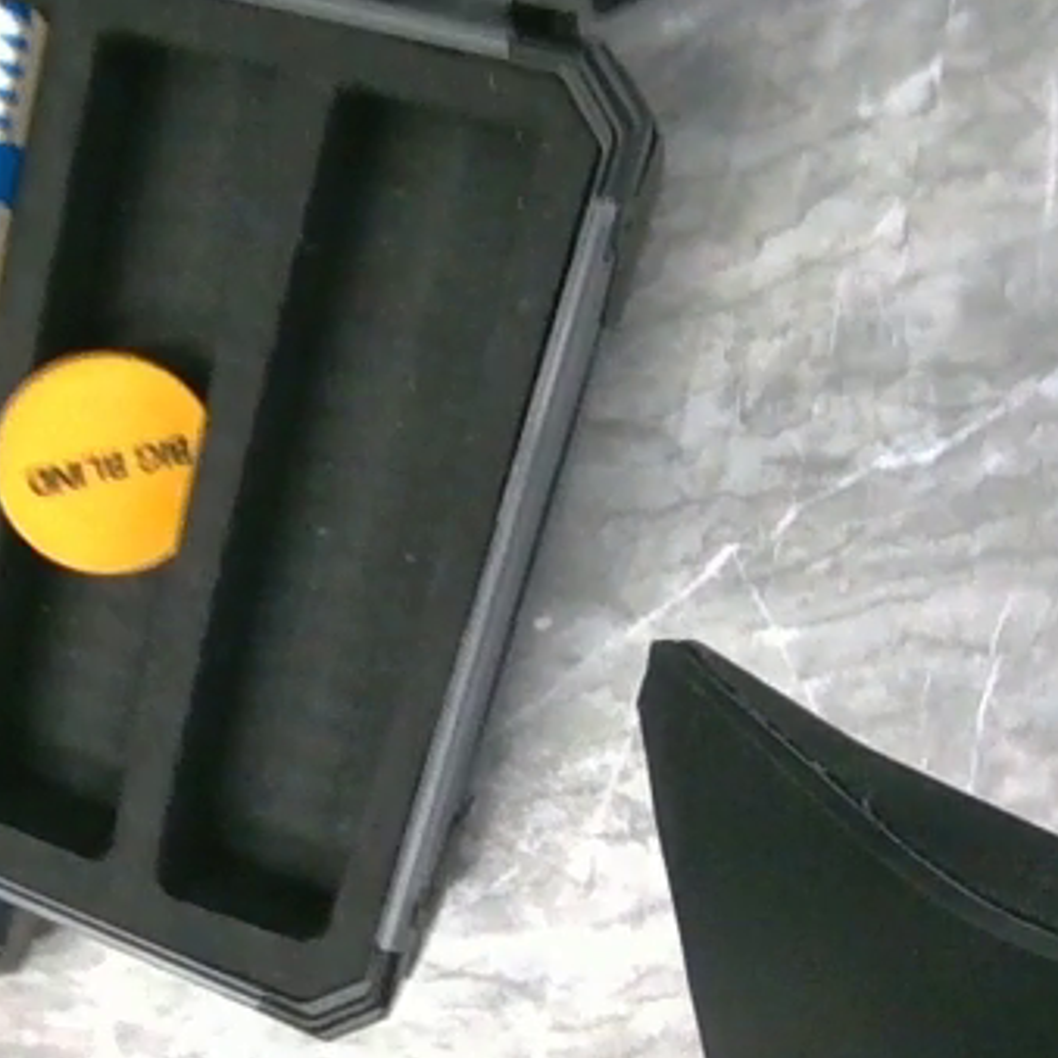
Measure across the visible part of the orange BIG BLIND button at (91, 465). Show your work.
Physical span: about 4.8 cm
Edge pixels: (70, 570), (115, 353)
Span in pixels = sqrt((115 - 70)^2 + (570 - 353)^2) = 222 px
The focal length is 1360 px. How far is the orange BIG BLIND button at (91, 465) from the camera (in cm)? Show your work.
Distance = focal length * physical span / span in pixels = 1360 * 4.8 / 222 = 29.4 cm
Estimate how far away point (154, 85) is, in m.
0.29
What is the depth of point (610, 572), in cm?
30.6
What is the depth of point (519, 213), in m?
0.27
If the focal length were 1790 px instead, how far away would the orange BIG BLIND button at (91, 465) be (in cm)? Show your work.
Distance = focal length * physical span / span in pixels = 1790 * 4.8 / 222 = 38.7 cm
